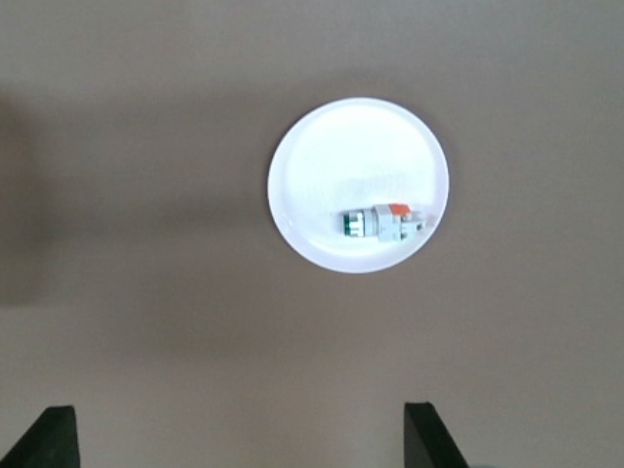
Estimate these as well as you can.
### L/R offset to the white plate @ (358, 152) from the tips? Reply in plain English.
For the white plate @ (358, 152): 9.8 cm to the right.

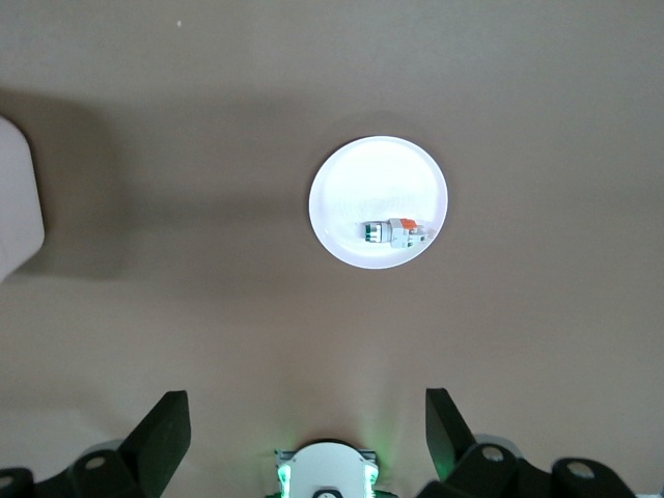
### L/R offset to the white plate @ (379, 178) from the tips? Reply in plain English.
For the white plate @ (379, 178): 7.4 cm to the right.

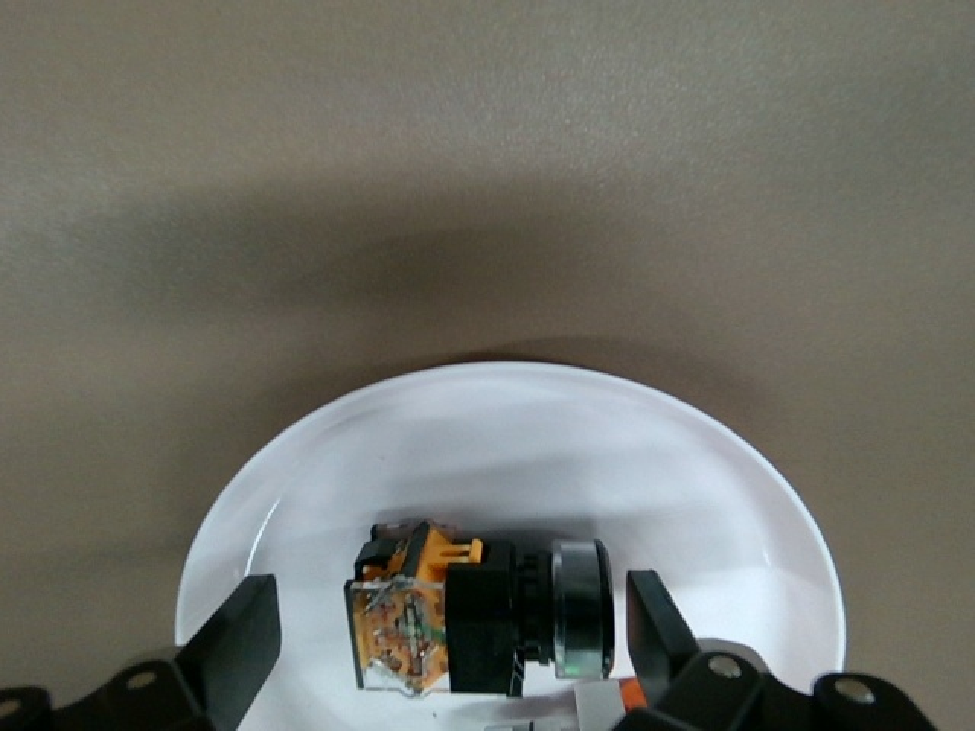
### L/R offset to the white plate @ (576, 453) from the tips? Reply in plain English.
For the white plate: 3.5 cm to the right.

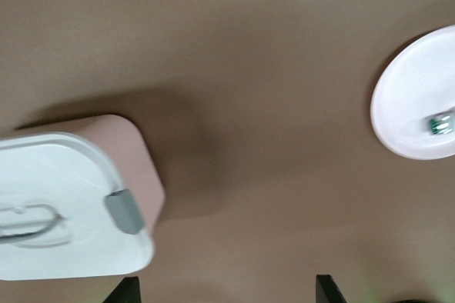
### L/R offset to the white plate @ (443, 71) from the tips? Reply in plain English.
For the white plate @ (443, 71): 27.8 cm to the right.

